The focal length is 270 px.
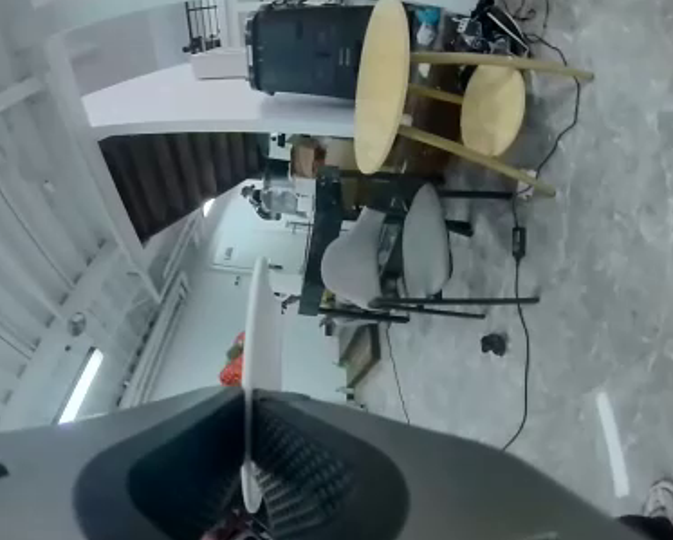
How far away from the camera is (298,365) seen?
3.187 metres

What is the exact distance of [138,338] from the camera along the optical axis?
8.997 ft

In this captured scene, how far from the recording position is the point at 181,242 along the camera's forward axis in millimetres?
3295

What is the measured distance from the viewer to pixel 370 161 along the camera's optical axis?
832 millimetres

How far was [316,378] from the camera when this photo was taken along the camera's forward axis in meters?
3.141

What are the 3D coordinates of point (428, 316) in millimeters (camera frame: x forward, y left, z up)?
(1803, -592, -296)

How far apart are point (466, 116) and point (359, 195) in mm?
1062

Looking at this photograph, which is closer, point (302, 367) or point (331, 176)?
point (331, 176)

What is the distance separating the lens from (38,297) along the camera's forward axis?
3.524 feet

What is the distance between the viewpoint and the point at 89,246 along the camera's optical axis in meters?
1.735

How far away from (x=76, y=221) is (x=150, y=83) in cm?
171.6

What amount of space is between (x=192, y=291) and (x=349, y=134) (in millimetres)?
3144

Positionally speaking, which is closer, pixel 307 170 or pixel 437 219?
pixel 437 219

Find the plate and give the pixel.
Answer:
(255, 335)

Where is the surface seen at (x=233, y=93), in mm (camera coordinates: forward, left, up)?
(1829, 743, 1431)

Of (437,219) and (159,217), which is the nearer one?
(437,219)

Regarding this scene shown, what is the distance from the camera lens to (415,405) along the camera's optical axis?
1762 mm

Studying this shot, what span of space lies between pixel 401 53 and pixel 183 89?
2287 mm
